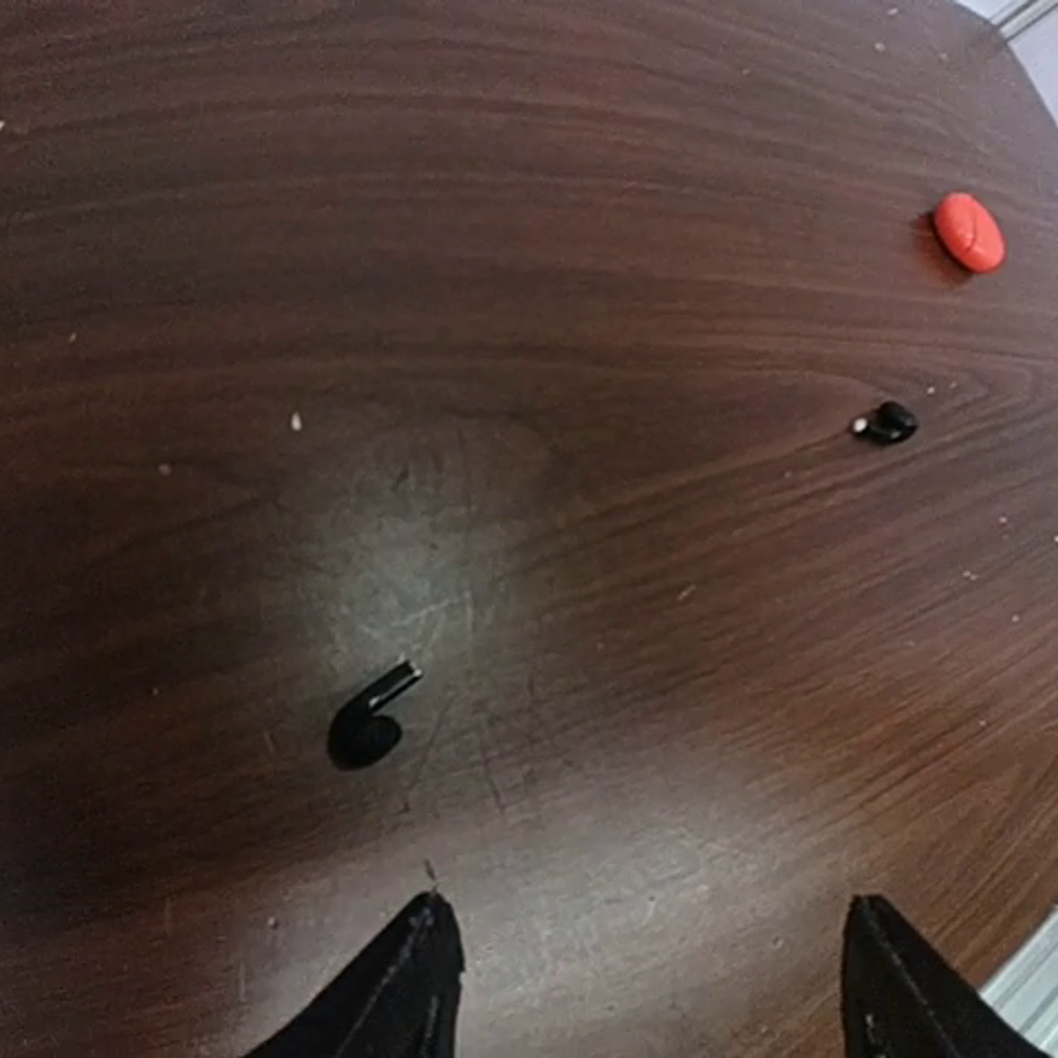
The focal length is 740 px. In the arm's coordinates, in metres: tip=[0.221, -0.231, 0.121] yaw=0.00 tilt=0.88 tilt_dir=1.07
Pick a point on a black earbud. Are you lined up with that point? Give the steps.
Black earbud: pixel (366, 737)
Going straight down, the gripper lands at: (446, 859)
Offset right in the picture ≈ -0.023 m
Offset up in the picture ≈ 0.031 m
Picture right, in the arm's axes = (cos(yaw), sin(yaw)) = (cos(0.00), sin(0.00)) = (1.000, 0.000)
Picture up, in the arm's axes = (-sin(yaw), cos(yaw)) = (0.000, 1.000)
Move = offset right × picture right + offset up × picture up = -0.023 × (1.000, 0.000) + 0.031 × (0.000, 1.000) = (-0.023, 0.031) m
New position = tip + move = (0.221, -0.231) + (-0.023, 0.031) = (0.198, -0.200) m
Length of the move = √((-0.023)² + 0.031²) = 0.039 m
Lined up (within 0.02 m)? 0.039 ≥ 0.02, so no
